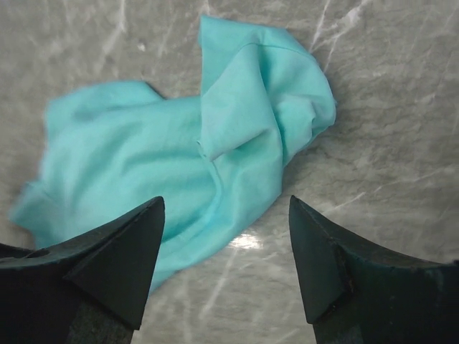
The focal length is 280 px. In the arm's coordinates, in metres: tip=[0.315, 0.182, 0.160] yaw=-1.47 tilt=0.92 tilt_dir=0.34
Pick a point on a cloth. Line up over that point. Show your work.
Cloth: at (212, 150)
Spot straight below the gripper: (269, 192)
Error right in the image ≈ -0.038 m
Error up in the image ≈ 0.035 m
Image right, in the arm's axes = (cos(yaw), sin(yaw)) = (cos(-1.47), sin(-1.47)) = (0.101, -0.995)
Image up, in the arm's axes = (-sin(yaw), cos(yaw)) = (0.995, 0.101)
Move = error right × image right + error up × image up = -0.038 × (0.101, -0.995) + 0.035 × (0.995, 0.101) = (0.031, 0.041) m
Goal = tip + move = (0.315, 0.182) + (0.031, 0.041) = (0.346, 0.223) m
Length of the move = √(0.031² + 0.041²) = 0.051 m
Lined up before the move (within 0.02 m)? 0.051 ≥ 0.02, so no
